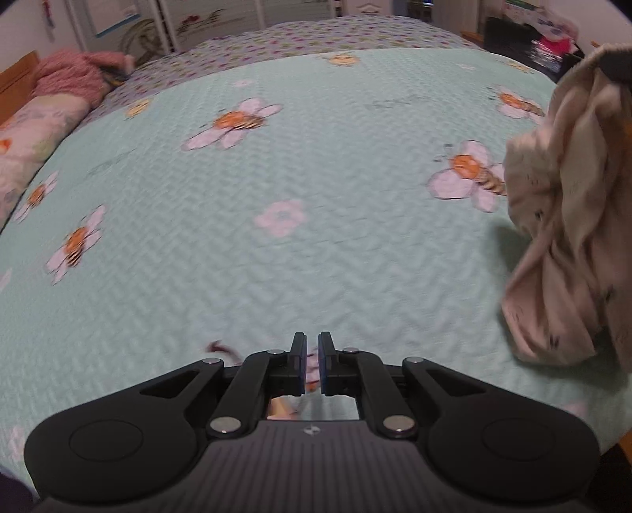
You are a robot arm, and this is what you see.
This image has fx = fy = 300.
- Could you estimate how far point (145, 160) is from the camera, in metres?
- From where the picture was taken, point (145, 160) is about 0.425 m away.
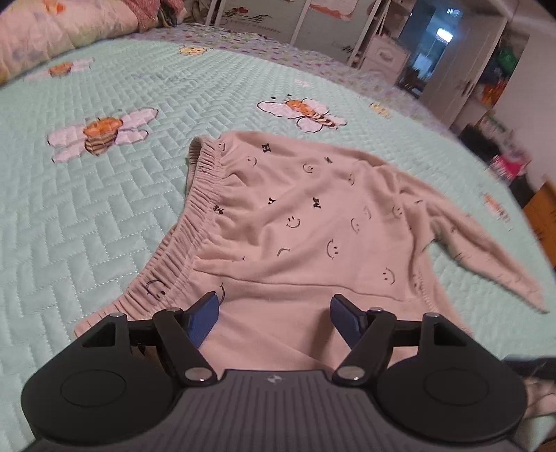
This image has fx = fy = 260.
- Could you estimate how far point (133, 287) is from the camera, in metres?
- From where the picture was taken, point (133, 287) is about 0.132 m away.
